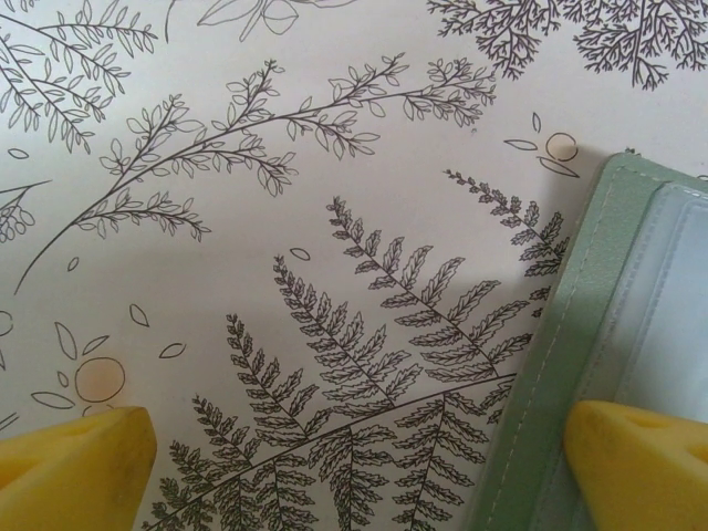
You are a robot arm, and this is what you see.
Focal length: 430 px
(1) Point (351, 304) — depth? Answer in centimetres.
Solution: 10.3 centimeters
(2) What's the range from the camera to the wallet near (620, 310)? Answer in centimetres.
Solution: 9.3 centimeters
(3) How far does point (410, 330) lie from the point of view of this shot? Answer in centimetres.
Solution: 10.1 centimeters
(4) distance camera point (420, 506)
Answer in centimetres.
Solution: 9.7 centimeters
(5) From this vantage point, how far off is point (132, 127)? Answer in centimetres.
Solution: 11.1 centimeters
